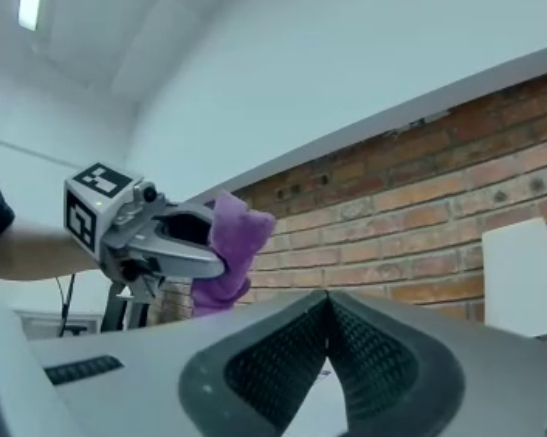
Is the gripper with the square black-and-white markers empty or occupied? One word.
Occupied
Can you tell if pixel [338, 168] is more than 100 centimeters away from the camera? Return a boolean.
false
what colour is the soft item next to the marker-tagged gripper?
It's purple.
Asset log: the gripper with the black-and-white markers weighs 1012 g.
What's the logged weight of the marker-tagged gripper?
The marker-tagged gripper is logged at 1012 g.
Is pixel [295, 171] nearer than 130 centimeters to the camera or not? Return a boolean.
true
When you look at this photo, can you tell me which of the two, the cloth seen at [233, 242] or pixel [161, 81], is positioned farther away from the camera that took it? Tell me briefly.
It's pixel [161, 81].
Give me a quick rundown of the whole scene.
A tilted indoor view over a pale work surface, with dark gripper fingers at the bottom edge. On the left, an arm reaches in by a handheld gripper with square black-and-white markers, which is holding a purple soft item. Behind it there's a brick wall with a plain white wall above and a light at the top left.
